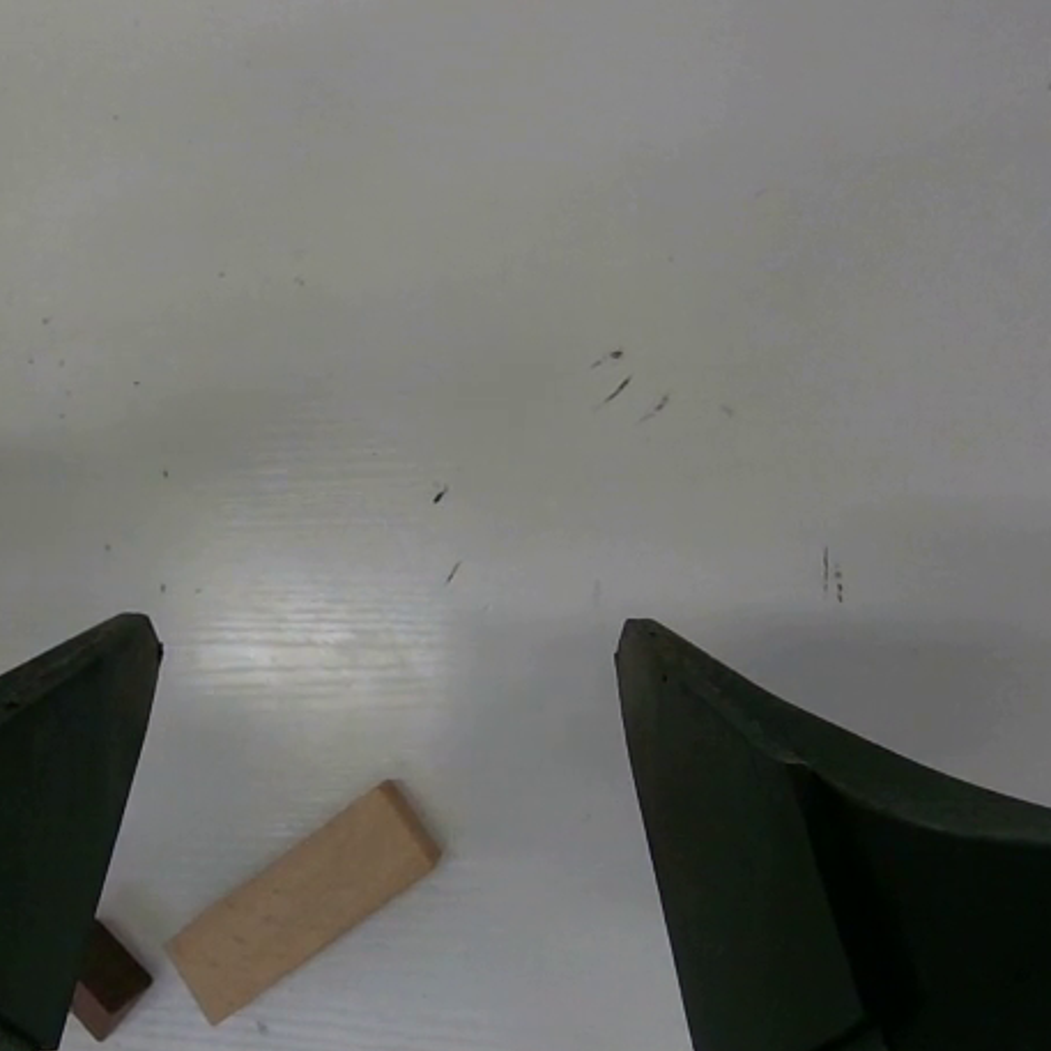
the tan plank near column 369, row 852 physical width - 3.0 centimetres.
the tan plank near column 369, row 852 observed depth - 28.0 centimetres.
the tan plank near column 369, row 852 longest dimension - 9.1 centimetres.
